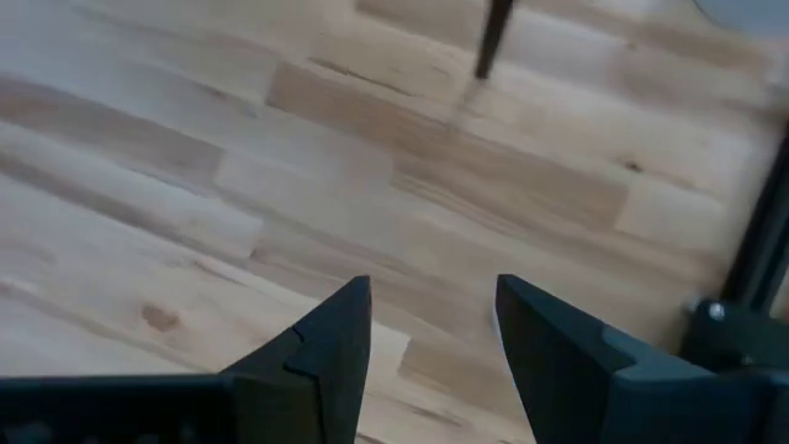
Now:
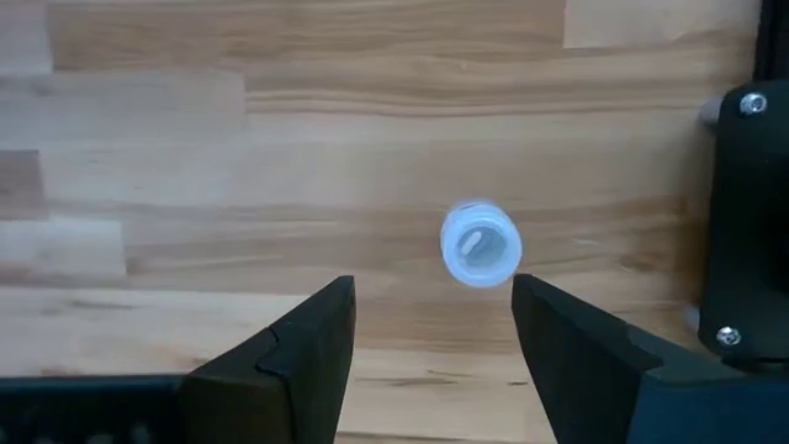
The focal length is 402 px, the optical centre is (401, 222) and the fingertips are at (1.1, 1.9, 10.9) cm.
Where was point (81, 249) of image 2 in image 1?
[222, 228]
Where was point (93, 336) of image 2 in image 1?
[198, 293]
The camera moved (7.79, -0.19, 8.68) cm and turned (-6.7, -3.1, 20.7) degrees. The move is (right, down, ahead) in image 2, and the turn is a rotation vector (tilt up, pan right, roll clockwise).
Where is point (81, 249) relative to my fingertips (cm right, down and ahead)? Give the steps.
In image 1: (222, 228)
Lens distortion: small
Without the rotation = (222, 228) rotated by (6.7, 3.1, -20.7) degrees = (253, 240)
Parallax in x = 253 - 81 = 172 px
Pixels from centre = 253 - 401 = -148 px
Depth = (focal length * move right - pixels from centre * move ahead) / parallax = (402 * 7.79 - (-148) * 8.68) / 172 = (3131.58 - (-1284.64)) / 172 = 4416.22 / 172 = 25.7 cm
Right of the camera ≈ -20.8 cm
Down from the camera ≈ 1.7 cm
From the fingertips = (right, down, depth) - fingertips = (-20.8, 1.7, 25.7) - (1.1, 1.9, 10.9) = (-21.9, -0.2, 14.8) cm
Would the fingertips close on that exact spot? no
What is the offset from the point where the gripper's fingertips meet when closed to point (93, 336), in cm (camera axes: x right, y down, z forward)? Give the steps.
In image 1: (198, 293)
Lens distortion: small
Without the rotation = (198, 293) rotated by (6.7, 3.1, -20.7) degrees = (256, 305)
Parallax in x = 256 - 93 = 163 px
Pixels from centre = 256 - 401 = -145 px
Depth = (focal length * move right - pixels from centre * move ahead) / parallax = (402 * 7.79 - (-145) * 8.68) / 163 = (3131.58 - (-1258.6)) / 163 = 4390.18 / 163 = 26.9 cm
Right of the camera ≈ -21.0 cm
Down from the camera ≈ 7.7 cm
From the fingertips = (right, down, depth) - fingertips = (-21.0, 7.7, 26.9) - (1.1, 1.9, 10.9) = (-22.1, 5.8, 16.0) cm
Would the fingertips close on that exact spot? no
